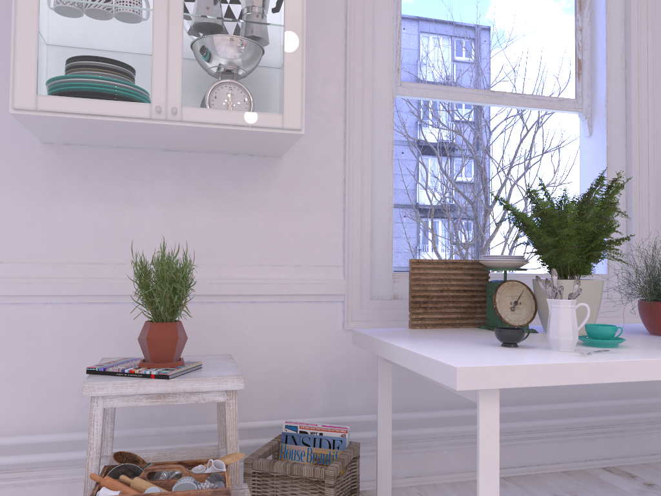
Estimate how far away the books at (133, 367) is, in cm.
157.2
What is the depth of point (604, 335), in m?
1.53
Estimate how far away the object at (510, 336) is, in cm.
151.9
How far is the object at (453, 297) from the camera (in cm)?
197.9
